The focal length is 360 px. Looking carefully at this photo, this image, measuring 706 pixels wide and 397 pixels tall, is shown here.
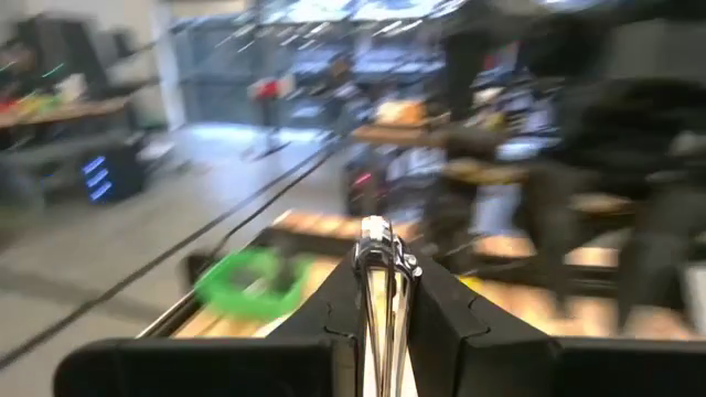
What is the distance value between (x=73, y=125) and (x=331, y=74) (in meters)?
2.58

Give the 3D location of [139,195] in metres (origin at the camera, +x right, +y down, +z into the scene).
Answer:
(-2.103, -0.060, 3.456)

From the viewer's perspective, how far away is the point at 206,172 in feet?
13.41

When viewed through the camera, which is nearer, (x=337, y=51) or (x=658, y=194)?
(x=658, y=194)

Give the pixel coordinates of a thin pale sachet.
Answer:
[380, 259]

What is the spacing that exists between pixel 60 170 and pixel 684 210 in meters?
4.22

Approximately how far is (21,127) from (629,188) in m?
3.82

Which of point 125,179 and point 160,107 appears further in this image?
point 160,107

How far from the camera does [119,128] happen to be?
11.658ft

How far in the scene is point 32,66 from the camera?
2.96 metres

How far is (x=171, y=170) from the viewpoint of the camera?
4.13 meters

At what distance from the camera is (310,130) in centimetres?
443.0

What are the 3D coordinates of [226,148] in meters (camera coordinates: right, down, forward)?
(-1.771, -0.739, 4.912)

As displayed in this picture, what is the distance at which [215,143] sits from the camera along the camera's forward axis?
496.6 cm

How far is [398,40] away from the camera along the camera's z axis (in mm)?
3861

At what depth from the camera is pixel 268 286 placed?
573 millimetres

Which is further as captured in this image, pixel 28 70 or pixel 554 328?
pixel 28 70

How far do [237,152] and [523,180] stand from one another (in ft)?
16.12
